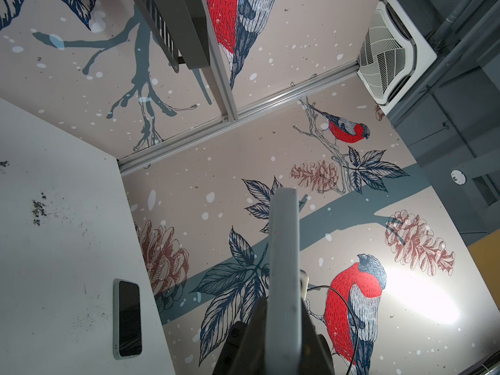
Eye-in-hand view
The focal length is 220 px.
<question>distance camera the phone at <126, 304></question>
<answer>50.2 centimetres.</answer>
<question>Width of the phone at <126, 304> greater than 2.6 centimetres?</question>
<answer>Yes.</answer>
